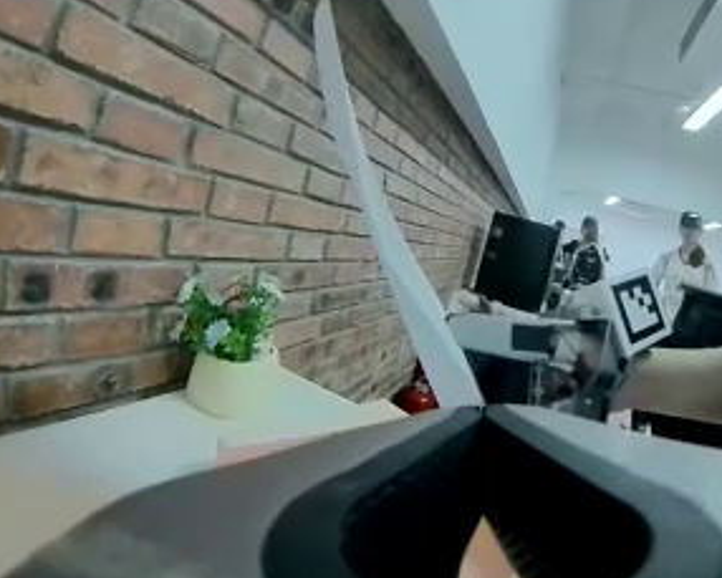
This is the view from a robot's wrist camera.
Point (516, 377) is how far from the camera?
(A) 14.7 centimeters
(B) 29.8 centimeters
B
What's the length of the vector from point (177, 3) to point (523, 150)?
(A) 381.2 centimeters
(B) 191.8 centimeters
B
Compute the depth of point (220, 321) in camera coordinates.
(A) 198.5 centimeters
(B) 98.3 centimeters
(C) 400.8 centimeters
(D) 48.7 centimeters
D
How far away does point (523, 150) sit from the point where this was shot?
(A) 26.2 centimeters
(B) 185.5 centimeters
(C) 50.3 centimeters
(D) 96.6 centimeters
B
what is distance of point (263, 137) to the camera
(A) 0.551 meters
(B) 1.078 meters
A
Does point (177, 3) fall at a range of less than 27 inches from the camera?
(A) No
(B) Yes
B
